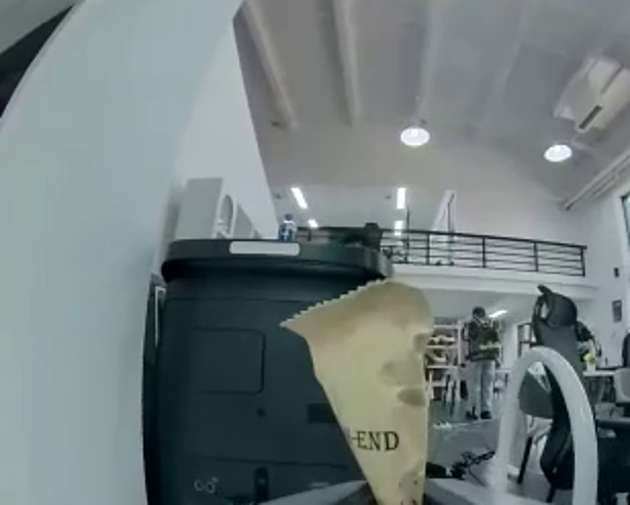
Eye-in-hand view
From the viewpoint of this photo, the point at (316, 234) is 638 centimeters away.
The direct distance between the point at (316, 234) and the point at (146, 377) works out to 582 centimeters.
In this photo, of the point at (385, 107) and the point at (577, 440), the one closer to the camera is the point at (577, 440).
